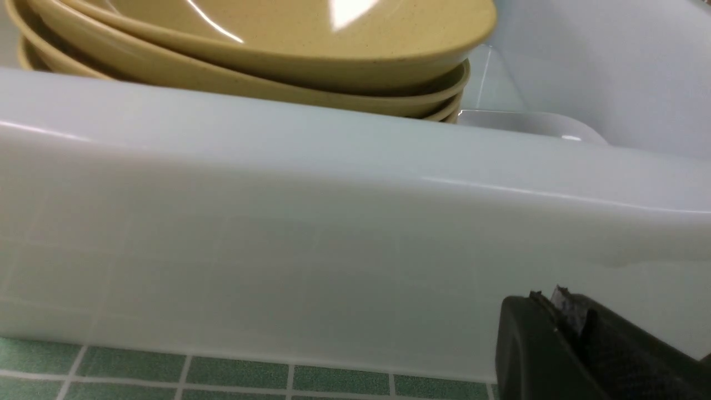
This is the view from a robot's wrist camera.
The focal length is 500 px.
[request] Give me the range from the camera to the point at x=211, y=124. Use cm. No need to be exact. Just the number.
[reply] 13
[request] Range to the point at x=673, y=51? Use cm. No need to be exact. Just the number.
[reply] 30
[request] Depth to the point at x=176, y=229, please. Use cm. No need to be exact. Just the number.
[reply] 14
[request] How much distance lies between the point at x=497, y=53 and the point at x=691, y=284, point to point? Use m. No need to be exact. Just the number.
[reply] 0.49
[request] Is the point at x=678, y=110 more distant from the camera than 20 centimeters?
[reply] yes
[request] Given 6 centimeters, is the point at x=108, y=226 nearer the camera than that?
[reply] no
